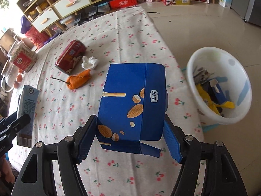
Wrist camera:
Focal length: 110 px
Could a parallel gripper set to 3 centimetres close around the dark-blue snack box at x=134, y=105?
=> no
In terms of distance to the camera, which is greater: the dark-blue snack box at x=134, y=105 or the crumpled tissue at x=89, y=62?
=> the crumpled tissue
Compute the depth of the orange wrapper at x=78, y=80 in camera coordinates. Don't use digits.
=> twenty-two centimetres
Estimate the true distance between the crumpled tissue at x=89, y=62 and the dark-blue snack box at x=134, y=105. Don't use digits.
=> eighteen centimetres
